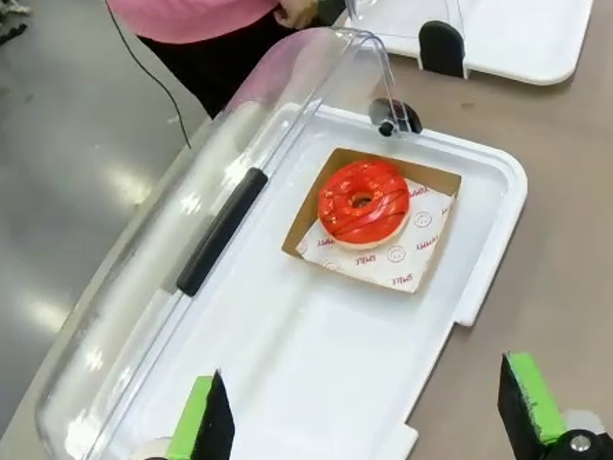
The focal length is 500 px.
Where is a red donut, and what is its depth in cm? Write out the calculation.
Position in the image: (365, 198)
Opposite edges: (324, 224), (405, 183)
Size in pixels = sqrt((405 - 324)^2 + (224 - 183)^2) = 91 px
Real size ≈ 8.8 cm
Distance = focal length * real size / size in pixels = 500 * 8.8 / 91 = 48.4 cm
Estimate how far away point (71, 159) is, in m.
2.138
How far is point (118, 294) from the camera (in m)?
0.329
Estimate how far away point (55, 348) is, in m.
1.633
